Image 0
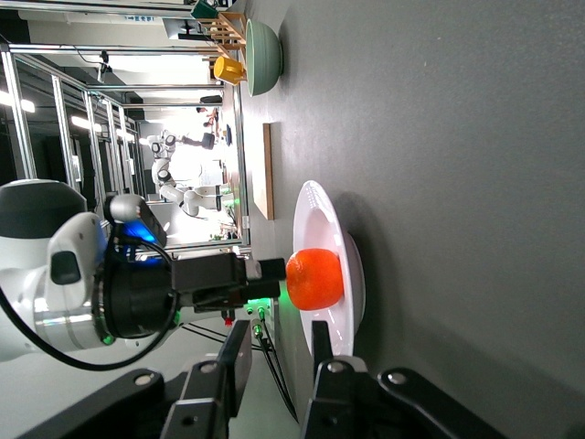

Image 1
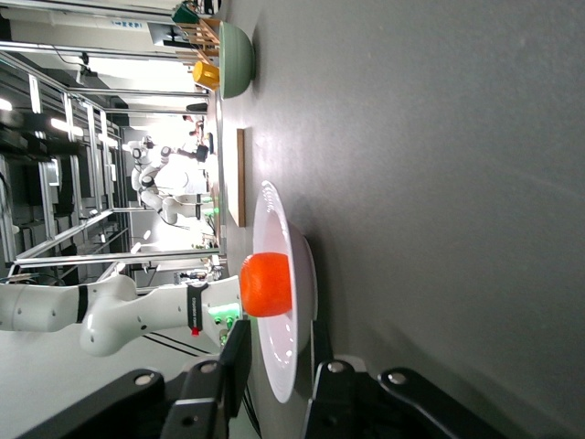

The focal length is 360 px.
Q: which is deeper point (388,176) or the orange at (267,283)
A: The orange at (267,283) is further.
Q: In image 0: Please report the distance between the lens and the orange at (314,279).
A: 35 cm or so.
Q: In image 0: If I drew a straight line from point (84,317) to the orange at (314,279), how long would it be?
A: Roughly 23 cm in a straight line.
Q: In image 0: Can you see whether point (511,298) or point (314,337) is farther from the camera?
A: Point (511,298), I'd say.
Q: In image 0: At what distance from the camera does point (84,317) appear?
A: Somewhere near 34 cm.
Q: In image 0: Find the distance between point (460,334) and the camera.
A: The depth is 21 cm.
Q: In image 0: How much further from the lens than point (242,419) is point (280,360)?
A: Point (280,360) is farther by 17 cm.
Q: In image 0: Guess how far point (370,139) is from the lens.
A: About 31 cm from the camera.
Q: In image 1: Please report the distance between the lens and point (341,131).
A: 26 cm from the camera.
